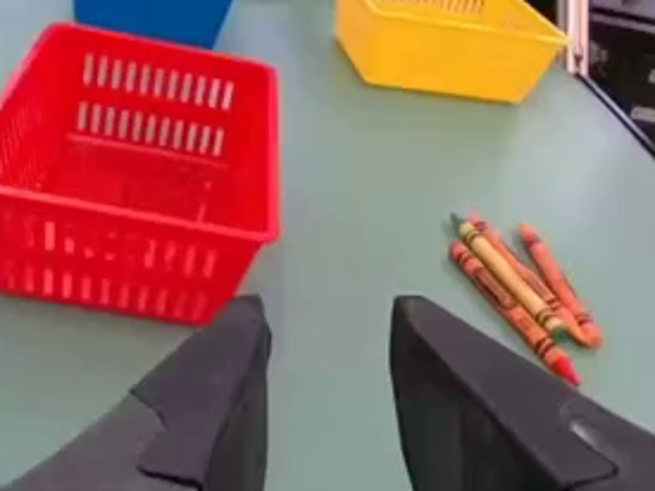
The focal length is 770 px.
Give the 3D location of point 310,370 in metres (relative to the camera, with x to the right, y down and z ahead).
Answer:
(-0.007, 0.049, 0.307)

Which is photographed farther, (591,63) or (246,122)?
(591,63)

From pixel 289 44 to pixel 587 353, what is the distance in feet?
1.090

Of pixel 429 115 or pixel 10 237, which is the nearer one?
pixel 10 237

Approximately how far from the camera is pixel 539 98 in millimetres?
627

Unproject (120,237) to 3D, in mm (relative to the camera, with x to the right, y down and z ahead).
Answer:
(-73, -3, 265)

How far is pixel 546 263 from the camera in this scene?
15.85 inches

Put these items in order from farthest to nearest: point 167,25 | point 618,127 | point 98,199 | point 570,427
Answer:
point 618,127
point 167,25
point 98,199
point 570,427

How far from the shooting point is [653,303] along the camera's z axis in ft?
1.366

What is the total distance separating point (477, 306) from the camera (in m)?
0.373

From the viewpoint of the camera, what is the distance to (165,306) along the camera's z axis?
0.294m

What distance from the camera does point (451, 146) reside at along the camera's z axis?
51.2 centimetres

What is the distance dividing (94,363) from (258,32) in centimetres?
37.2

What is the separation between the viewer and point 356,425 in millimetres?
290

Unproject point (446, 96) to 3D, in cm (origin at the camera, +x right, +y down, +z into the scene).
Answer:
(8.7, -11.2, 58.1)

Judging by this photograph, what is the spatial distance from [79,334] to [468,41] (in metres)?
0.362

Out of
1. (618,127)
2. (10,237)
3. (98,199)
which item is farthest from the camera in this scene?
(618,127)

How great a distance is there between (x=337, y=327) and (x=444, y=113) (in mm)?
269

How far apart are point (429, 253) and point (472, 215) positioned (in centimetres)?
5.8

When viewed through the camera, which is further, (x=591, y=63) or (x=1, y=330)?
(x=591, y=63)

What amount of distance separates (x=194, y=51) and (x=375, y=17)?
0.574ft

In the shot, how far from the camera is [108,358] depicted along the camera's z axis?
0.921 feet

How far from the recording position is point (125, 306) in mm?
294
